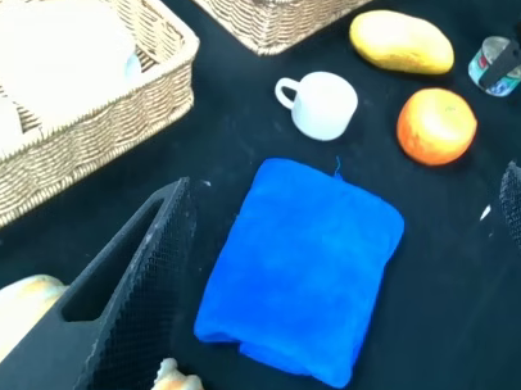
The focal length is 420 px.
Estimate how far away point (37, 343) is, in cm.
6.9
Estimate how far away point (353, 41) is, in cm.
45.2
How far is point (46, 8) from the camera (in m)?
0.326
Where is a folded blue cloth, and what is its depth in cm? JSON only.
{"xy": [302, 268], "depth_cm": 28.9}
